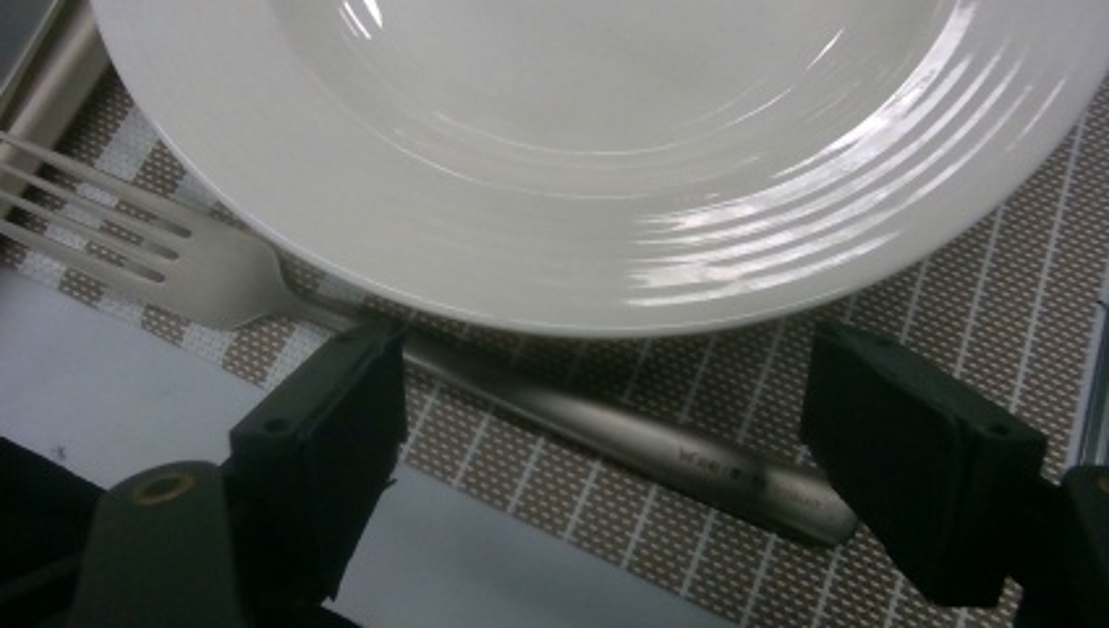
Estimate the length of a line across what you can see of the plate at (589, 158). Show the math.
Physical span ≈ 14.3 cm
Edge pixels: (187, 168), (1034, 168)
Span in the image = 1034 - 187 = 847 px
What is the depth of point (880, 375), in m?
0.08
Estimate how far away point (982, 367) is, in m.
0.13
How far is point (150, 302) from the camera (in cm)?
12.7
